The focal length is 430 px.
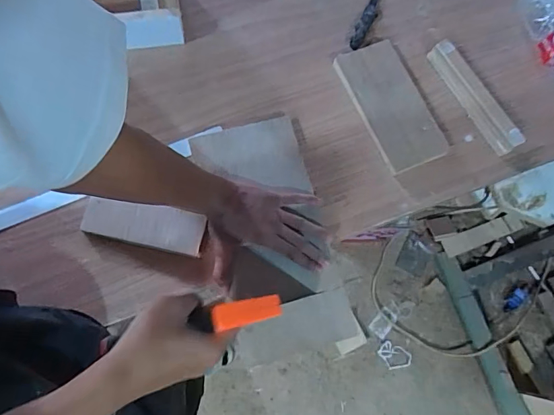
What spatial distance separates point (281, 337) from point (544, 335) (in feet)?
3.617

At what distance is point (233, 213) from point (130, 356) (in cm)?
26.3

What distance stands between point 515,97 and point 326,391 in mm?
922

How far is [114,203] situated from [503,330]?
3.937 feet

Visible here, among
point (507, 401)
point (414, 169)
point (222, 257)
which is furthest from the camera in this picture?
point (507, 401)

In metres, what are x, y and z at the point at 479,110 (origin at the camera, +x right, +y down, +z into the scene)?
(0.307, -0.146, 0.668)

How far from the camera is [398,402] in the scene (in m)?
1.241

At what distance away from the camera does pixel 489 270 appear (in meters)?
1.333

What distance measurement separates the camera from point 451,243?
135.8 centimetres

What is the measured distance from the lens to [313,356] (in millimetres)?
1263

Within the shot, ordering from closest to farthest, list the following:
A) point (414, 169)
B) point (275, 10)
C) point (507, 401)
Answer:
point (414, 169), point (275, 10), point (507, 401)

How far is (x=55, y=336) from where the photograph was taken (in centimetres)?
43.6

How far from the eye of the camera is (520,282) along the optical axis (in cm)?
133.5

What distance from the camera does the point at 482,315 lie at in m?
1.304

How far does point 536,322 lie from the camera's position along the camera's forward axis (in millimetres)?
1304

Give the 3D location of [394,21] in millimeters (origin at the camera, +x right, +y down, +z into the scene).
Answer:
(195, -309, 737)

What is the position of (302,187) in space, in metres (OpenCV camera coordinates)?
(0.036, -0.027, 0.623)

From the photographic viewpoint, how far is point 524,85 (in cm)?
70.2

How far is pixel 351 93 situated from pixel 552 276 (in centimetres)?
105.1

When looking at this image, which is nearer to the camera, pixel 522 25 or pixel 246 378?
pixel 522 25

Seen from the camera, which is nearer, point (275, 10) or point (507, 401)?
point (275, 10)

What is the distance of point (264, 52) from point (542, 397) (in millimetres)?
1105

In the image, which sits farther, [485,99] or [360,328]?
[360,328]
